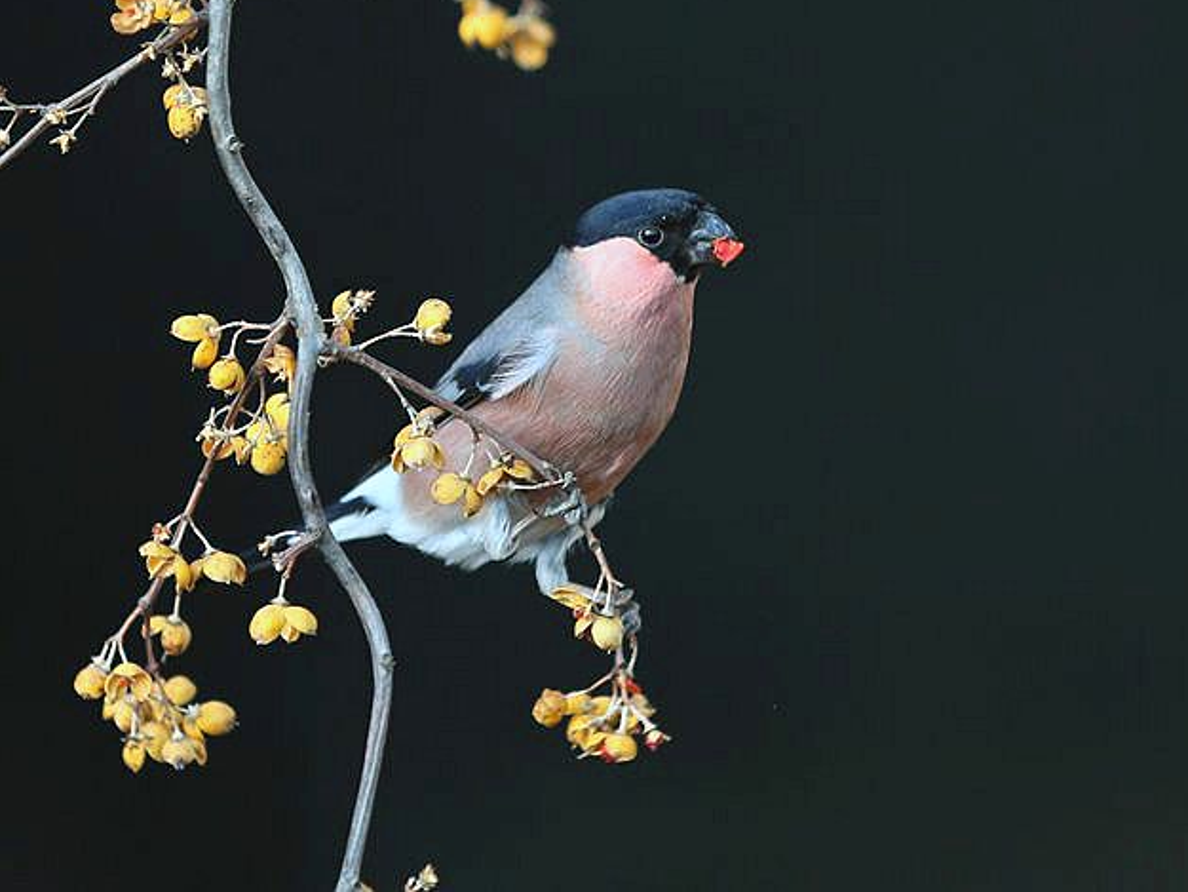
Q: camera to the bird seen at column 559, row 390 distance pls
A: 30.3 in
